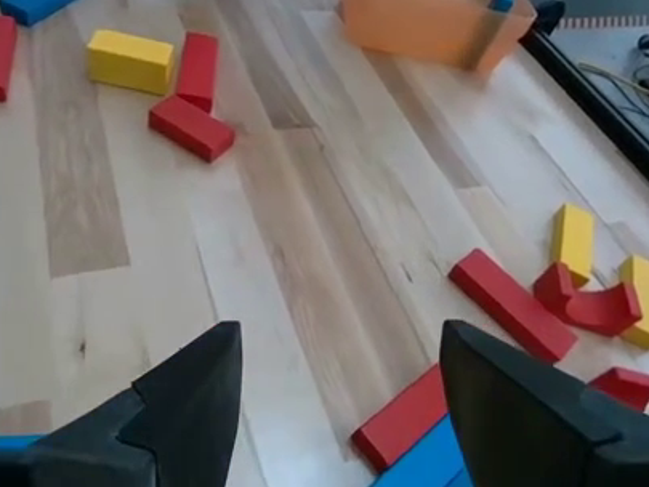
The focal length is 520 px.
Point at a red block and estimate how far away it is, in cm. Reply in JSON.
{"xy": [531, 324], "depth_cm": 34.3}
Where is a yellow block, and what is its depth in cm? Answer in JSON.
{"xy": [128, 60], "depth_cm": 39.8}
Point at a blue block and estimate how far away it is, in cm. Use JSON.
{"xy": [409, 484], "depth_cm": 26.0}
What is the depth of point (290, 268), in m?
0.345
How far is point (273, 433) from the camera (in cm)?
27.6
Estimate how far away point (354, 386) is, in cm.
30.3
